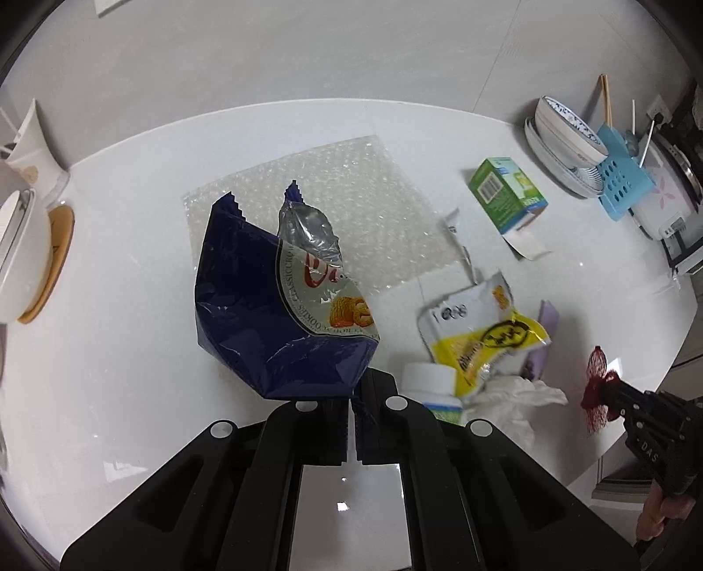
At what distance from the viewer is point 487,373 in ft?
0.608

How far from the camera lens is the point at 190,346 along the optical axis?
18.3 centimetres

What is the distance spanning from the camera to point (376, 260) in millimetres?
227

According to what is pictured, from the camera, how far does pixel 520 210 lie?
0.222 metres

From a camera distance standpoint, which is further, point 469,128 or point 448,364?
point 469,128

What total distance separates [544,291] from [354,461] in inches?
9.80

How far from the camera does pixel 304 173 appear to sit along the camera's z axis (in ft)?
0.843

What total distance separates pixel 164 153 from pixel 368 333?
0.359m

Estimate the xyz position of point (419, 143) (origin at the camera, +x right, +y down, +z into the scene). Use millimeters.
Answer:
(89, -183, 298)

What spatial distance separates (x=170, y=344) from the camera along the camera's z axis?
18.1 cm

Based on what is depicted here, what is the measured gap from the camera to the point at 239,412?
170mm

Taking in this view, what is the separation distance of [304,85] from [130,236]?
0.958 ft

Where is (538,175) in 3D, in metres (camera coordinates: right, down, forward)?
(0.294, -0.176, 0.317)

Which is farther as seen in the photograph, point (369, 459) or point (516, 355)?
point (516, 355)

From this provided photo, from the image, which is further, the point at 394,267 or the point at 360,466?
the point at 394,267

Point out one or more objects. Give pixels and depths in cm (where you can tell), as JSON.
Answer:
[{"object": "bubble wrap sheet", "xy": [352, 198], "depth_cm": 24.9}, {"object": "dark blue cookie wrapper", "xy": [281, 303], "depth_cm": 7.8}, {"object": "white table", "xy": [132, 308], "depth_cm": 18.7}, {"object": "coaster", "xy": [63, 241]}, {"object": "paper cup", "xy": [31, 145]}]

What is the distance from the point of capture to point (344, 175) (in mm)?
261

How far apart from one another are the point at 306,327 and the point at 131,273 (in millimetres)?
231
